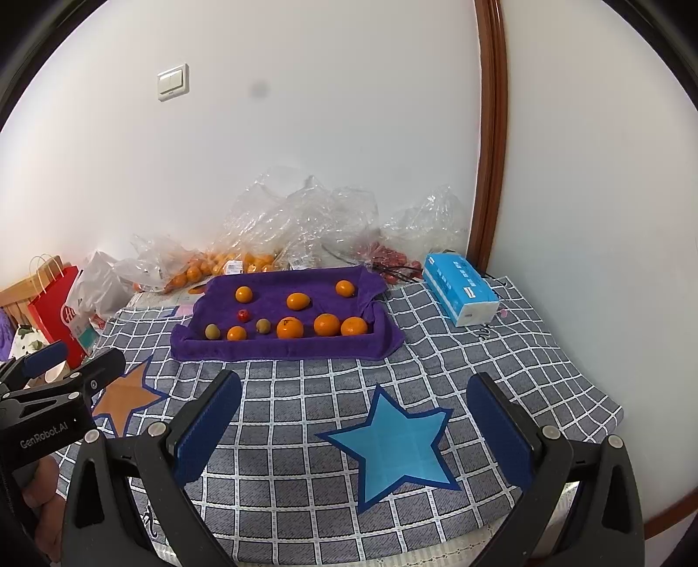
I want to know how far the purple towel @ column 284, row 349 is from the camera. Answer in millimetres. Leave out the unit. 388
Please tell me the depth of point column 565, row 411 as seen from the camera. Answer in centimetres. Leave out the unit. 28
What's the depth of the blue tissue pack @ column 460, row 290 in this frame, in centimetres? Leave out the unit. 43
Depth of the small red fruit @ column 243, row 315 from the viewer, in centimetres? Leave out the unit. 45
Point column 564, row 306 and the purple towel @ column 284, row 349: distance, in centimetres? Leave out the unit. 54
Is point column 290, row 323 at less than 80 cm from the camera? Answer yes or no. Yes
